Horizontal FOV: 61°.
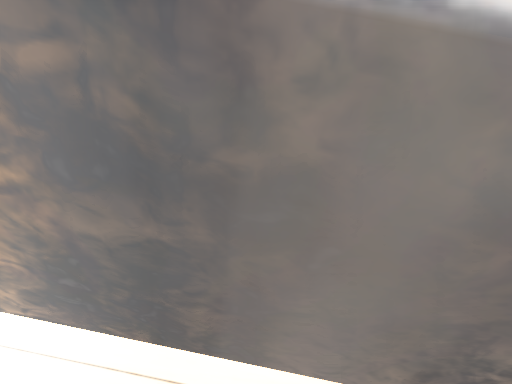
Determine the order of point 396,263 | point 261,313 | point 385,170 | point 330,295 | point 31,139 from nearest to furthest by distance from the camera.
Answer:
point 385,170, point 31,139, point 396,263, point 330,295, point 261,313

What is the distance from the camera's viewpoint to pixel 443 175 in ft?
0.67

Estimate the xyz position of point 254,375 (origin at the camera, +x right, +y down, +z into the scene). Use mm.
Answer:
(-4, 523, 1234)

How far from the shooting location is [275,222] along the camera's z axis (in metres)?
0.26

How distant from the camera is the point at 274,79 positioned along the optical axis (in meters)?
0.18

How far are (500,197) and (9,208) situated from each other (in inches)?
11.72

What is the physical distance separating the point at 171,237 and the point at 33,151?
9.8 cm

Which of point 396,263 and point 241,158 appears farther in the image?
point 396,263

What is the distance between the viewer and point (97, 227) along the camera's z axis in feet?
0.96

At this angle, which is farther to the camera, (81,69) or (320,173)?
(320,173)

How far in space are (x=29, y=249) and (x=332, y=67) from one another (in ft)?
0.93

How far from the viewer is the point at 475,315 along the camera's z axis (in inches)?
11.84

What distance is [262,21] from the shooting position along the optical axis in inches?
6.25

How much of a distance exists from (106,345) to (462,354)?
111.0 centimetres

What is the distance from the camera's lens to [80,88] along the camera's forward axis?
7.83 inches

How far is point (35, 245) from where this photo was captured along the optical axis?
13.01 inches

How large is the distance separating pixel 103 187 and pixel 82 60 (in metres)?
0.09

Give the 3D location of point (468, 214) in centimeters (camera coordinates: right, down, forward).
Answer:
(10.9, 1.2, 22.1)

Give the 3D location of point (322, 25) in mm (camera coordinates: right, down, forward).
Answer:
(24, -60, 156)

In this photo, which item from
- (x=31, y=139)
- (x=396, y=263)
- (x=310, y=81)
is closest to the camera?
(x=310, y=81)

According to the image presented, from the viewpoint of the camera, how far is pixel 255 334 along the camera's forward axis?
1.298 feet

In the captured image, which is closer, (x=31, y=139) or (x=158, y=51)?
(x=158, y=51)

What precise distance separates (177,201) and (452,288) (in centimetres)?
18.3
